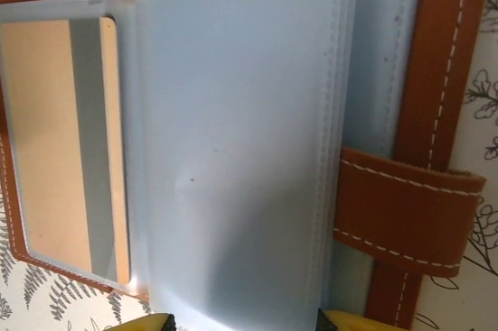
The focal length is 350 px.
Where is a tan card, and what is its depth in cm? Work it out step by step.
Location: (44, 131)
Endpoints: (56, 21), (70, 263)
Apparent size = √((70 − 56)² + (263 − 21)²) = 242 px
Real size ≈ 8.5 cm
Distance = focal length × real size / apparent size = 350 × 8.5 / 242 = 12.3 cm
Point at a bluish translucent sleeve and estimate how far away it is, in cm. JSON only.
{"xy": [239, 158], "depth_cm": 8.3}
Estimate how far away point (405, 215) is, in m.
0.073
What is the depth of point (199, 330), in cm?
10.6
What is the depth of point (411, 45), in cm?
7.1
